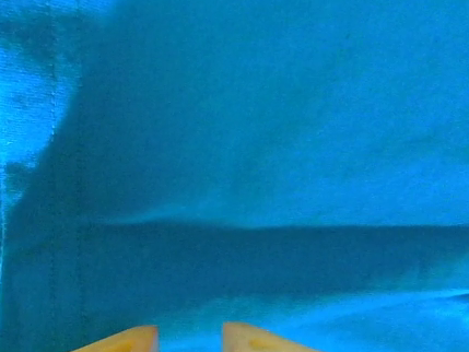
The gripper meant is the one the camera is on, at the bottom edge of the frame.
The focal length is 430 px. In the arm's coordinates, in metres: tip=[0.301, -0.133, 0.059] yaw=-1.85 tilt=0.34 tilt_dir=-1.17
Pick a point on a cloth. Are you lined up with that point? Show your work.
Cloth: at (267, 91)
Where the gripper would land: (160, 282)
Offset right in the image ≈ 0.033 m
Offset up in the image ≈ 0.054 m
Image right, in the arm's axes = (cos(yaw), sin(yaw)) = (cos(-1.85), sin(-1.85)) = (-0.276, -0.961)
Image up, in the arm's axes = (-sin(yaw), cos(yaw)) = (0.961, -0.276)
Move = offset right × image right + offset up × image up = 0.033 × (-0.276, -0.961) + 0.054 × (0.961, -0.276) = (0.043, -0.047) m
New position = tip + move = (0.301, -0.133) + (0.043, -0.047) = (0.344, -0.180) m
Length of the move = √(0.043² + (-0.047)²) = 0.064 m
Lined up (within 0.02 m)? 0.064 ≥ 0.02, so no
